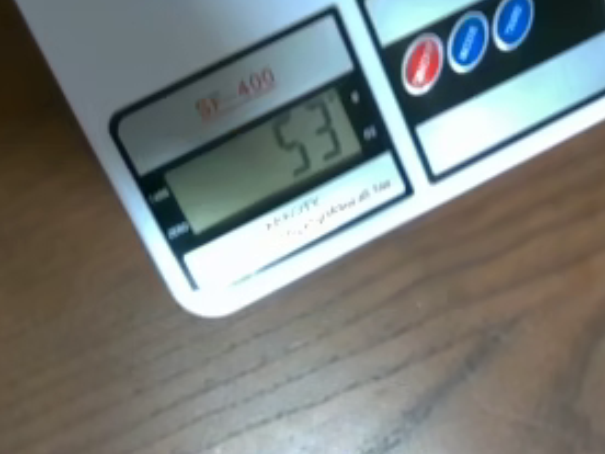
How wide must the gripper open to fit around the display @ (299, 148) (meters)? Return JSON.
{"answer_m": 0.018}
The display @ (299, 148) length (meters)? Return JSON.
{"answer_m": 0.051}
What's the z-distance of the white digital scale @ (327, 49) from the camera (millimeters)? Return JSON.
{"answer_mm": 188}
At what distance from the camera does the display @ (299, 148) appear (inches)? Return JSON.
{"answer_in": 7.6}
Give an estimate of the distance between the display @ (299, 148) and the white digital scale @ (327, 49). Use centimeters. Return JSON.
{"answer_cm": 2.7}
